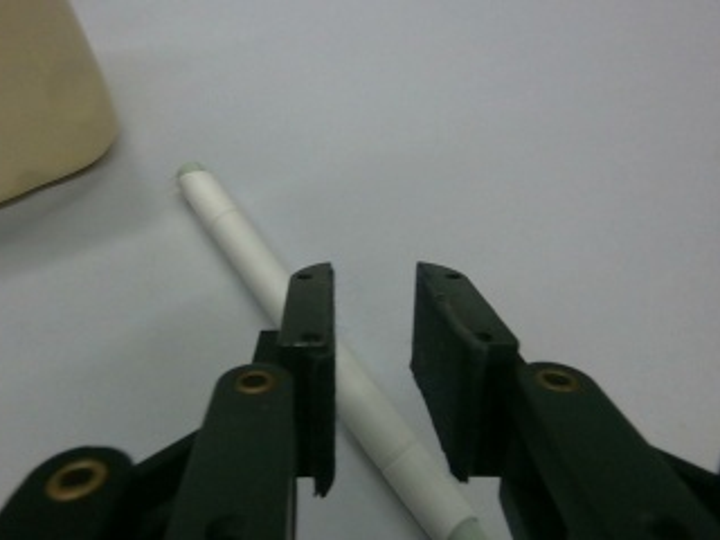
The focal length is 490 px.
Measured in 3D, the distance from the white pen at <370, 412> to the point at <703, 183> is 16.2 cm.
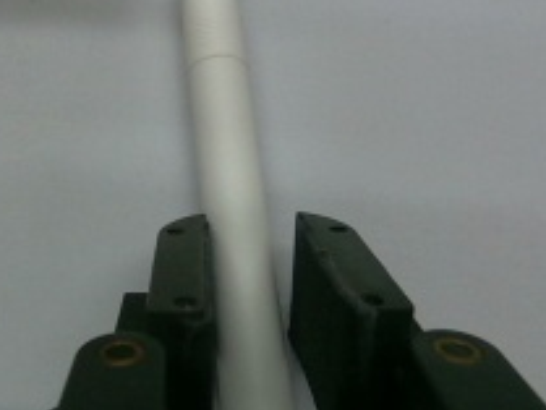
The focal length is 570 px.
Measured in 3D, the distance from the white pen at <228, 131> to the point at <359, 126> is 3.0 cm.
